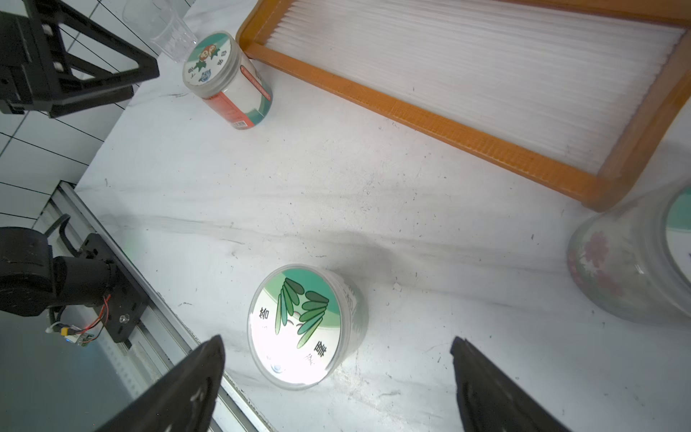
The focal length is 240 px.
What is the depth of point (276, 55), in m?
0.361
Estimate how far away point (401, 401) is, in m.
0.219
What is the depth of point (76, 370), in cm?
36.3
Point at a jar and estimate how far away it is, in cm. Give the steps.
Pixel: (221, 77)
Opposite edges: (207, 104), (250, 61)
Size in the image = √((250 - 207)² + (104 - 61)²) = 61 px
Physical size ≈ 7.8 cm
Depth = focal length · physical size / size in the image = 240 · 7.8 / 61 = 30.7 cm
